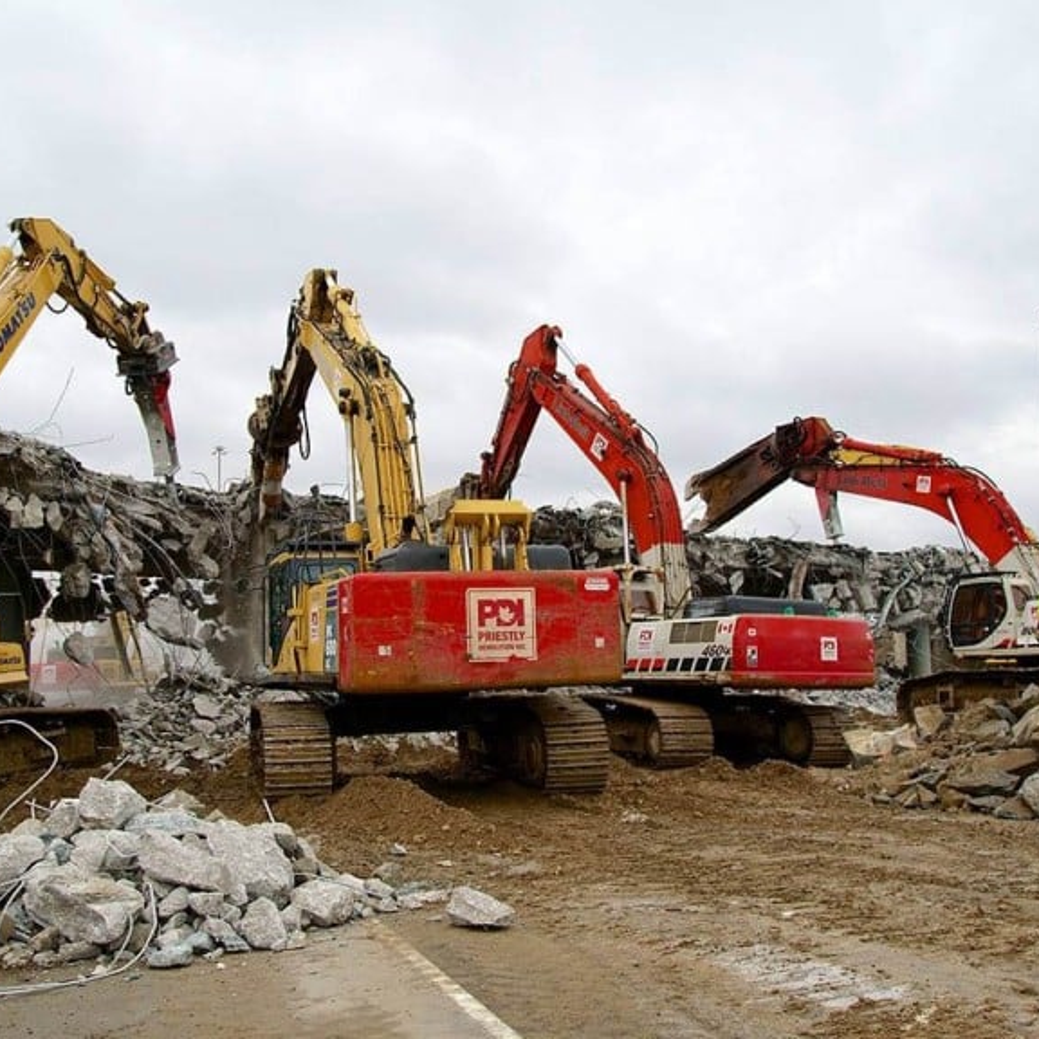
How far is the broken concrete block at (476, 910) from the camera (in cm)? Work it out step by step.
Endpoints: (447, 899), (513, 923)
Actual size ≈ 35.0 cm
Apparent size = √((513 − 447)² + (923 − 899)²) = 70 px
Focal length ≈ 1240 px
Depth = focal length × actual size / apparent size = 1240 × 35.0 / 70 = 620.0 cm
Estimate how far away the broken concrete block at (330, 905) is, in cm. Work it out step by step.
Endpoints: (290, 902), (362, 902)
Actual size ≈ 36.5 cm
Apparent size = 362 − 290 = 72 px
Depth = focal length × actual size / apparent size = 1240 × 36.5 / 72 = 628.6 cm
